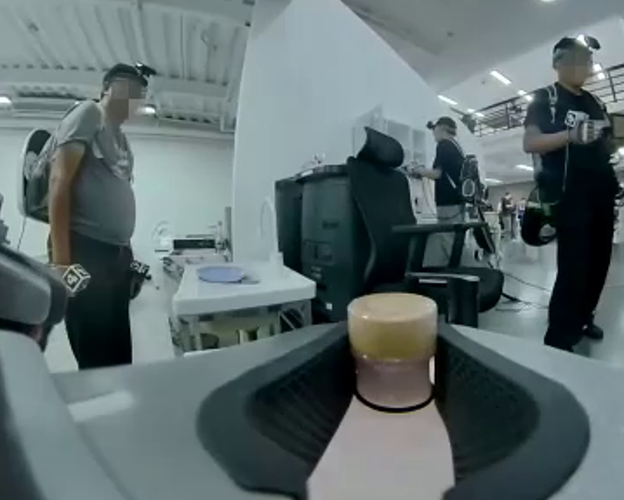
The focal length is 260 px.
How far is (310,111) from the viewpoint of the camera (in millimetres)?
2345

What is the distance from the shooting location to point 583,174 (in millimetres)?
732

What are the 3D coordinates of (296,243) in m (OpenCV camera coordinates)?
(-0.104, -0.039, 1.797)

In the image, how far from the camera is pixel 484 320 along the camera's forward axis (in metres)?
1.510

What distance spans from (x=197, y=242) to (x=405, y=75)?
3.083m

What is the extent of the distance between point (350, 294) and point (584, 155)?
4.364 ft

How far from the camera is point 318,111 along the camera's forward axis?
238.5 centimetres

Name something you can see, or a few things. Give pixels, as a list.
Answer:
- bottle [379, 492]

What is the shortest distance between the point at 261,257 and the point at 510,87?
24.992 ft

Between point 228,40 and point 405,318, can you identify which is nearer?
point 405,318

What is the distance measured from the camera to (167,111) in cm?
390.0

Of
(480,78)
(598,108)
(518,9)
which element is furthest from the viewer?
(480,78)

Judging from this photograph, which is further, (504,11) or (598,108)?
(504,11)

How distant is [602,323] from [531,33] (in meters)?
6.355

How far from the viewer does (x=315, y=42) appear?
2.323 meters

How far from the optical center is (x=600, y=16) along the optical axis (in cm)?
175.3

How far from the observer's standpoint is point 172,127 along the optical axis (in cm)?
414.1

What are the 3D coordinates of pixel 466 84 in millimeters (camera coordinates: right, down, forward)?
(4196, -4723, 5611)
